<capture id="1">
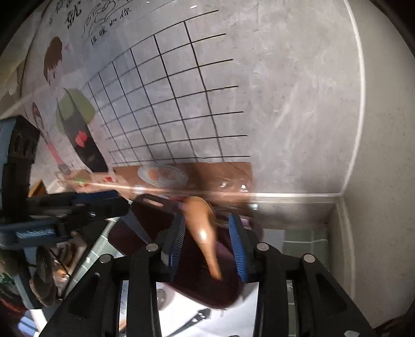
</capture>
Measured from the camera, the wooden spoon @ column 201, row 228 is 0.147 m away.
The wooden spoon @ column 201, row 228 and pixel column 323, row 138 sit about 0.171 m from each other.
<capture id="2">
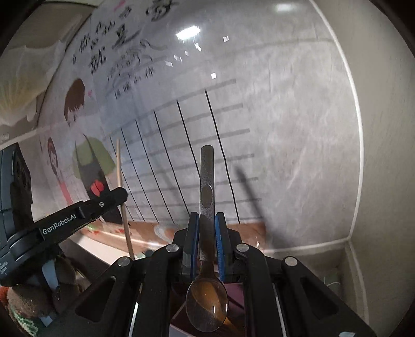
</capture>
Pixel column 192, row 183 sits 0.231 m from the camera.
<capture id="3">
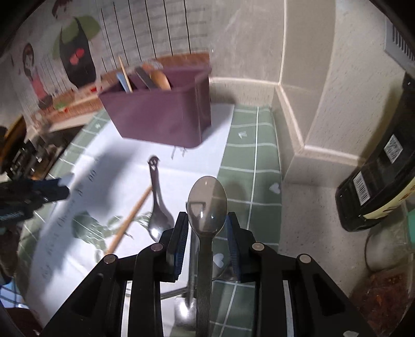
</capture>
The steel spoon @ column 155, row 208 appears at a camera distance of 0.191 m.
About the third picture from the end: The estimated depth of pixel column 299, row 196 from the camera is 0.211 m.
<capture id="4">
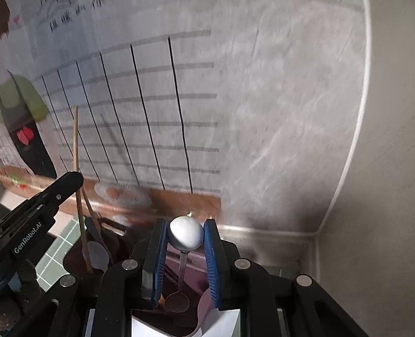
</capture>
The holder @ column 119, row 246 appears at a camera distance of 0.226 m.
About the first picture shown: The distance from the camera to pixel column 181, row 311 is 0.170 m.
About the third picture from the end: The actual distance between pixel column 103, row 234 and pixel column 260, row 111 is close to 0.566 m.
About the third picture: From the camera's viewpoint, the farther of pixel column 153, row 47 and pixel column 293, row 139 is pixel column 153, row 47.
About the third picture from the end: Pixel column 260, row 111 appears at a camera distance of 0.161 m.
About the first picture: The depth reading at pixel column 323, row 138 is 0.148 m.
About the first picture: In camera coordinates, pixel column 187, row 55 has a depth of 0.136 m.
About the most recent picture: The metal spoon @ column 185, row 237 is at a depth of 0.107 m.
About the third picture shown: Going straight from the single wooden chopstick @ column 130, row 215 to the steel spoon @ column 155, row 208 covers 0.038 m.
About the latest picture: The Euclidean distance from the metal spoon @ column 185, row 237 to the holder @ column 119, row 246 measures 0.165 m.
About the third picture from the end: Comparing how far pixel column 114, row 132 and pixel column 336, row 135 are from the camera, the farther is pixel column 114, row 132.
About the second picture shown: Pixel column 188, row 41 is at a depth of 0.150 m.
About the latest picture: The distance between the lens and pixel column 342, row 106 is 0.160 m.
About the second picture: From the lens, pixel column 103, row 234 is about 0.435 m away.
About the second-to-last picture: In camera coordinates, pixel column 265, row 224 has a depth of 0.162 m.
